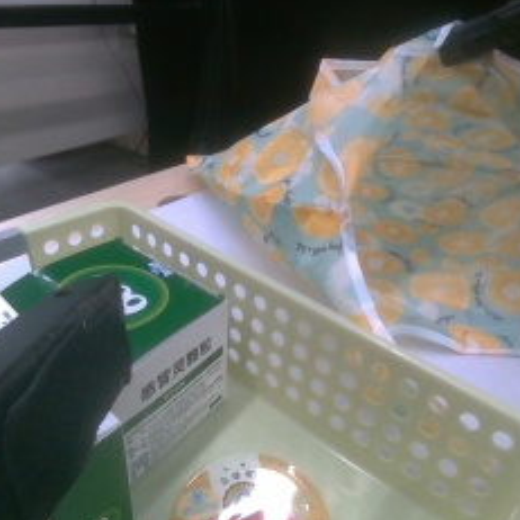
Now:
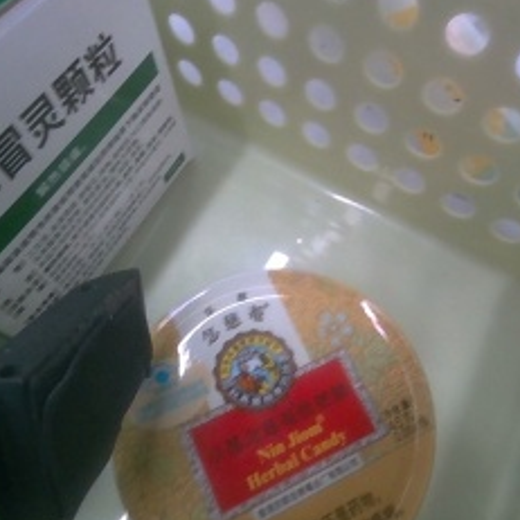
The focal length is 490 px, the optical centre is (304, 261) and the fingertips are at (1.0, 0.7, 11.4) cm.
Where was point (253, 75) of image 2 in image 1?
[265, 360]
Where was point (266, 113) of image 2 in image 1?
[269, 380]
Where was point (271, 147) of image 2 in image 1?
[268, 398]
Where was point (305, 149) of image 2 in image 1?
[286, 401]
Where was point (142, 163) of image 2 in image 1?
[204, 394]
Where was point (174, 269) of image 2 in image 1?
[209, 450]
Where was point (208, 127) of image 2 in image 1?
[237, 383]
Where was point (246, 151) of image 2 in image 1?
[254, 399]
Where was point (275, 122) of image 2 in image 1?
[273, 385]
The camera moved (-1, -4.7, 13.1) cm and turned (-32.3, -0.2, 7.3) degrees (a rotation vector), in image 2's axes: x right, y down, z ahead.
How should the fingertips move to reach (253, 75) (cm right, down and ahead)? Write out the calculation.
Match in image 1: (265, 360)
Lens distortion: small
Corrected for the turn = (265, 360) rotated by (32.3, 0.2, -7.3) degrees = (260, 79)
Disparity in x = 260 - 253 = 7 px, too small to triangulate
Depth by eye ≈ 13.5 cm
Right of the camera = (x - centre x) · depth / focal length = (253 - 304) · 13.5 / 490 = -1.4 cm
Down from the camera = (y - centre y) · depth / focal length = (75 - 261) · 13.5 / 490 = -5.1 cm
Offset = (right, down, depth) - fingertips = (-1.4, -5.1, 13.5) - (1.0, 0.7, 11.4) = (-2.4, -5.8, 2.1) cm
Between the fingers? no
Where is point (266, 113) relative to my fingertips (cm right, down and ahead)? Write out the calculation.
Match in image 1: (269, 380)
Lens distortion: small, but the point shifts too little to triangulate reliably
Depth by eye ≈ 14.5 cm
Right of the camera = (x - centre x) · depth / focal length = (266 - 304) · 14.5 / 490 = -1.1 cm
Down from the camera = (y - centre y) · depth / focal length = (113 - 261) · 14.5 / 490 = -4.4 cm
Offset = (right, down, depth) - fingertips = (-1.1, -4.4, 14.5) - (1.0, 0.7, 11.4) = (-2.1, -5.1, 3.1) cm
Between the fingers? no
